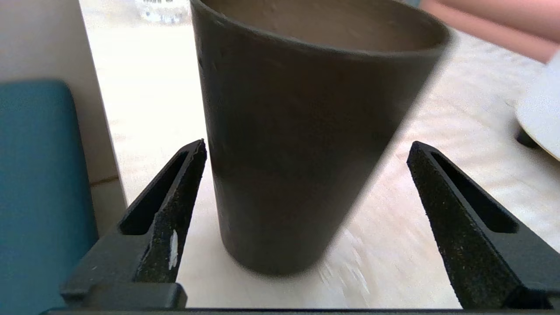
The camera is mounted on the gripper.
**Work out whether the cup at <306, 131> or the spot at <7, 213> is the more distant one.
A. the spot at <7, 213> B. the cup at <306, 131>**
A.

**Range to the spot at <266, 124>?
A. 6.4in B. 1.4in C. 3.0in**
C.

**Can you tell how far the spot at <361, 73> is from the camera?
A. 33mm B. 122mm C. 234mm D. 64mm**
D.

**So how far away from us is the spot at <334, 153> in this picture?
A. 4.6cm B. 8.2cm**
B.

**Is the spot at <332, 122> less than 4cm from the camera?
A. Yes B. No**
B.

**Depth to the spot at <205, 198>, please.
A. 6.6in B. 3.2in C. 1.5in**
A.

